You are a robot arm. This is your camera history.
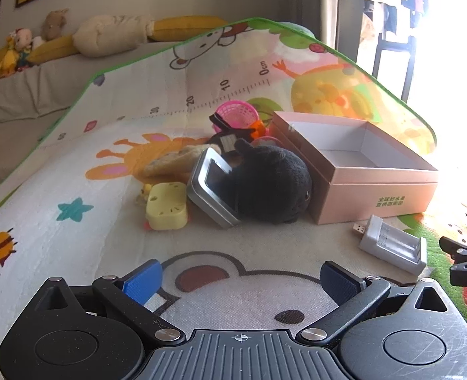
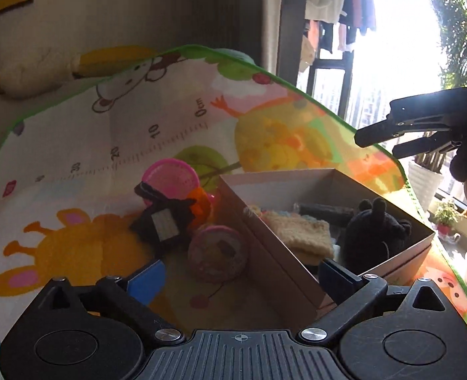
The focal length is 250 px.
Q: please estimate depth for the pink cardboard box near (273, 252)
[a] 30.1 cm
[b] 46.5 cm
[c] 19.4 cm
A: c
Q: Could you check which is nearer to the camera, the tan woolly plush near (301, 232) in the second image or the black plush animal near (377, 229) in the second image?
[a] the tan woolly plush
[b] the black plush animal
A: b
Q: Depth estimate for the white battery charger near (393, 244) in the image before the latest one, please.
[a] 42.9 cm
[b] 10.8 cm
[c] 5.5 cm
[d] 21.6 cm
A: d
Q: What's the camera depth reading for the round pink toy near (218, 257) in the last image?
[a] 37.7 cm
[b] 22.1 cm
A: b
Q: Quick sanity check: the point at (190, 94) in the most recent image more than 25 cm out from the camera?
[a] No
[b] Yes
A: b
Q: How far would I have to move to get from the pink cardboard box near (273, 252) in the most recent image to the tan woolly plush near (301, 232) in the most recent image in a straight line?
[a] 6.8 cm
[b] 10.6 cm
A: a
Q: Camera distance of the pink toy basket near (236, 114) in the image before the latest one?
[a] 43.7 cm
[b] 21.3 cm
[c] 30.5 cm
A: a
